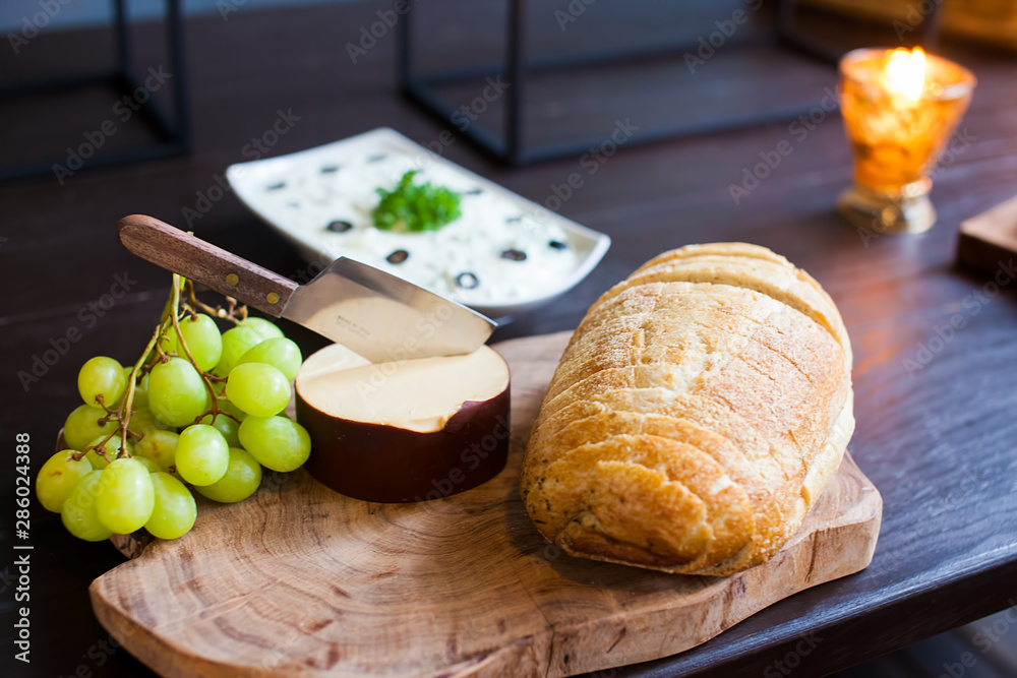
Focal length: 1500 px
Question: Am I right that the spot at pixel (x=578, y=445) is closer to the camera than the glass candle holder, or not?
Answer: yes

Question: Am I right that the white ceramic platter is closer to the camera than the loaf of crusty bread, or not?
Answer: no

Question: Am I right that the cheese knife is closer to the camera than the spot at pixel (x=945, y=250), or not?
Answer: yes

